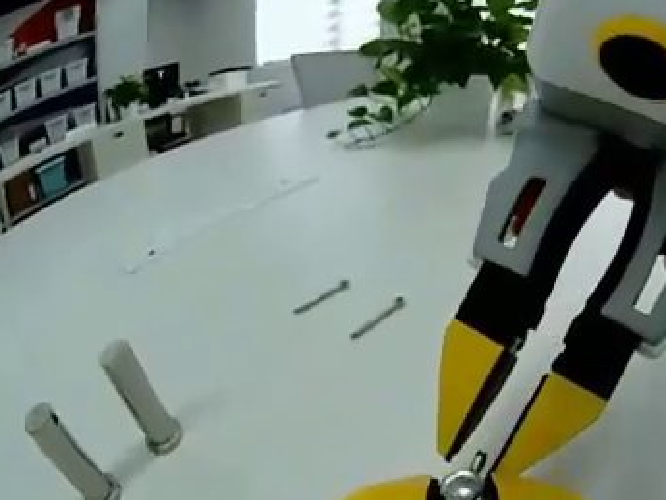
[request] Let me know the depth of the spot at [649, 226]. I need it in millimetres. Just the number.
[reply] 97
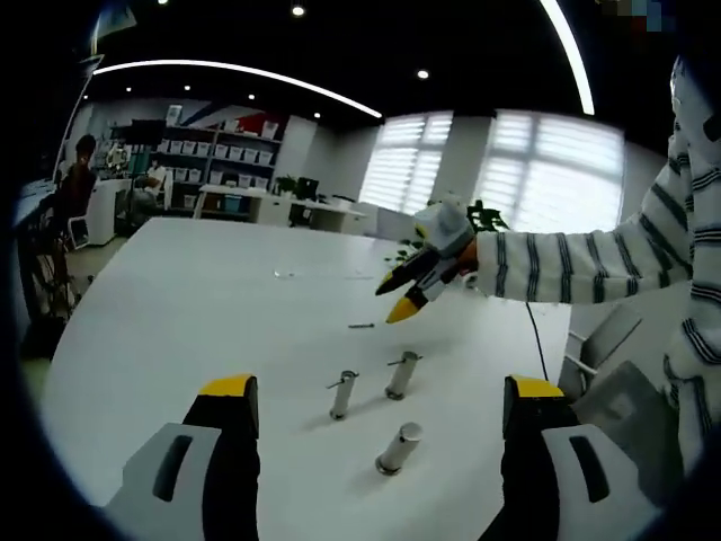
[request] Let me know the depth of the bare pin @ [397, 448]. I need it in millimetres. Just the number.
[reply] 154
